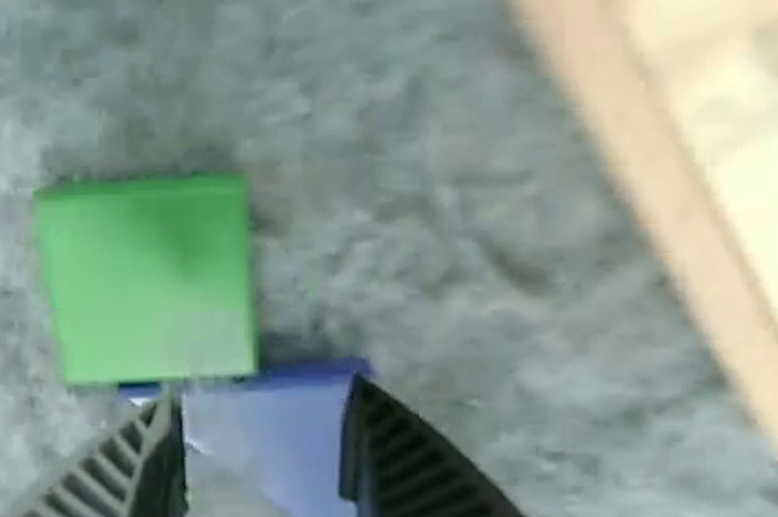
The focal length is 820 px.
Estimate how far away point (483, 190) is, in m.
0.148
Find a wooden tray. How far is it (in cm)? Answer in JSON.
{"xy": [667, 6], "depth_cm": 13.2}
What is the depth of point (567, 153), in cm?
14.6
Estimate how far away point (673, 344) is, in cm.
16.5
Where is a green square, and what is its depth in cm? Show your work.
Location: (146, 257)
Opposite edges: (46, 286), (250, 274)
Apparent size = √((250 - 46)² + (286 - 274)²) = 204 px
True size ≈ 3.6 cm
Distance from the camera = focal length · true size / apparent size = 820 · 3.6 / 204 = 14.5 cm
